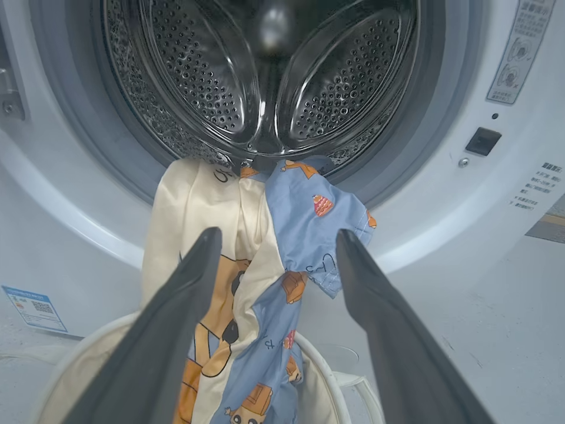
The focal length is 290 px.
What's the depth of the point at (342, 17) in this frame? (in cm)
44.8
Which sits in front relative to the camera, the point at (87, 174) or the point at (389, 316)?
point at (389, 316)
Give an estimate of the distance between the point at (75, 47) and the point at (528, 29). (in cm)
33.9
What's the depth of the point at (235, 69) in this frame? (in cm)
53.9
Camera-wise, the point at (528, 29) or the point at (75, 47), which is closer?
point at (528, 29)
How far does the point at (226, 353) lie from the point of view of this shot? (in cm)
29.6
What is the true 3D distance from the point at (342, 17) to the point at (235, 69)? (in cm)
21.0
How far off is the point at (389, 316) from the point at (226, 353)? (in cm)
26.8
